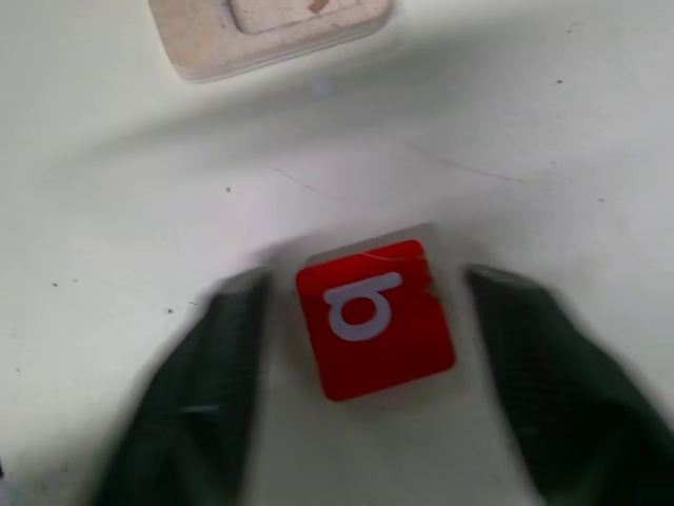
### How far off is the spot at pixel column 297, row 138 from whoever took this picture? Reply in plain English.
The camera is separated from the spot at pixel column 297, row 138 by 0.120 meters.

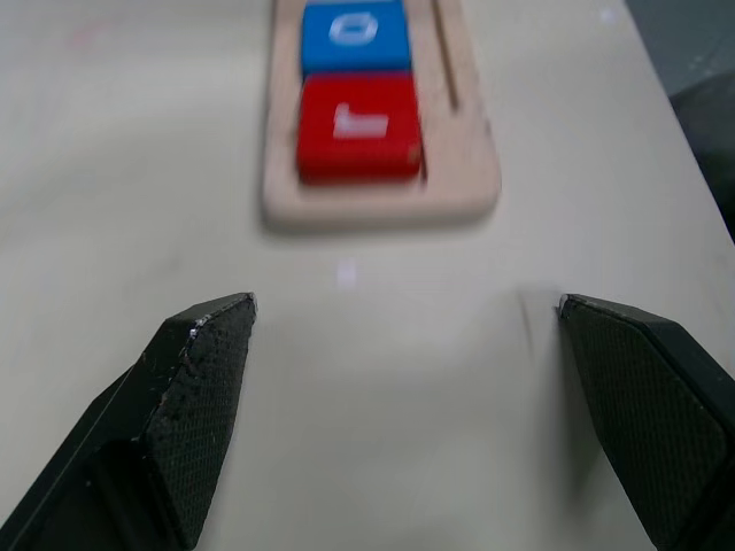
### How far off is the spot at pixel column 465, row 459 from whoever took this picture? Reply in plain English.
The camera is separated from the spot at pixel column 465, row 459 by 0.100 meters.

